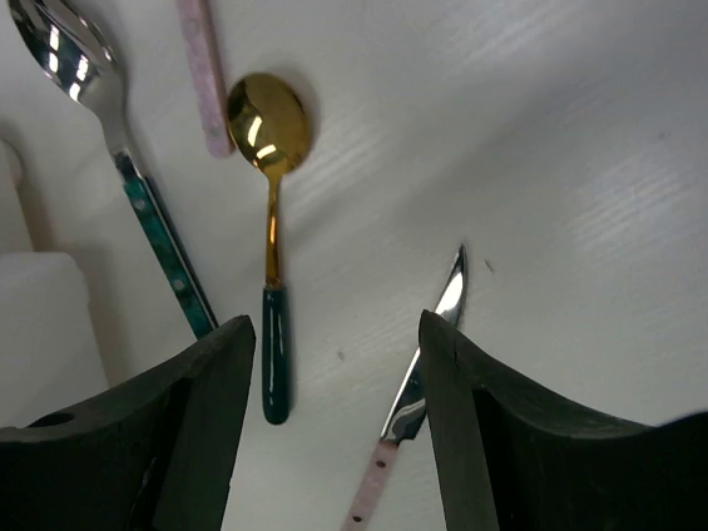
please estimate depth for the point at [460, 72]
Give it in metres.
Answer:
It's 0.197 metres away.
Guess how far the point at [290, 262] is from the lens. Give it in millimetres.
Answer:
About 249 millimetres from the camera.
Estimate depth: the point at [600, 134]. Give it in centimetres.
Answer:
19.1 centimetres.
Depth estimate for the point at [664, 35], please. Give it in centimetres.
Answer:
Approximately 17.5 centimetres.
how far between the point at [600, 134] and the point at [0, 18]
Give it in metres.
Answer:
Best guess: 0.287 metres.
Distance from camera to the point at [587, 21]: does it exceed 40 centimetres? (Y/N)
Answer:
N
